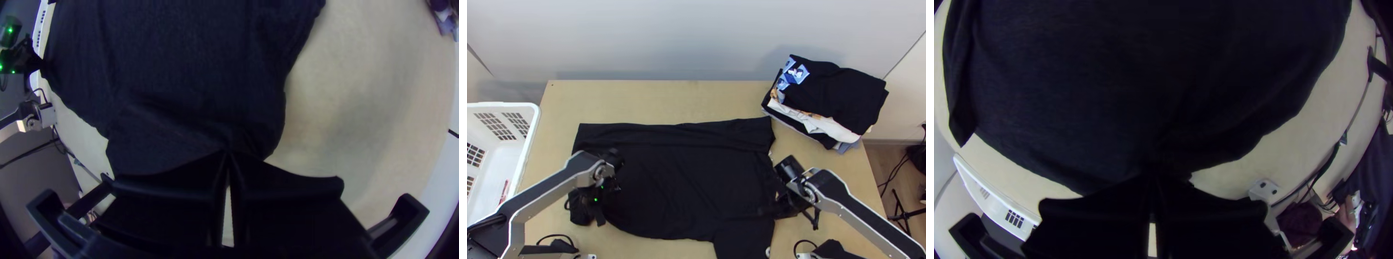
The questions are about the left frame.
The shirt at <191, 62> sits 13.9 cm from the camera.
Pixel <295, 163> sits 14.8 cm from the camera.
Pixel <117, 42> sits 15.4 cm from the camera.
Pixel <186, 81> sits 14.4 cm from the camera.
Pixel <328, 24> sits 11.2 cm from the camera.
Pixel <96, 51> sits 16.3 cm from the camera.
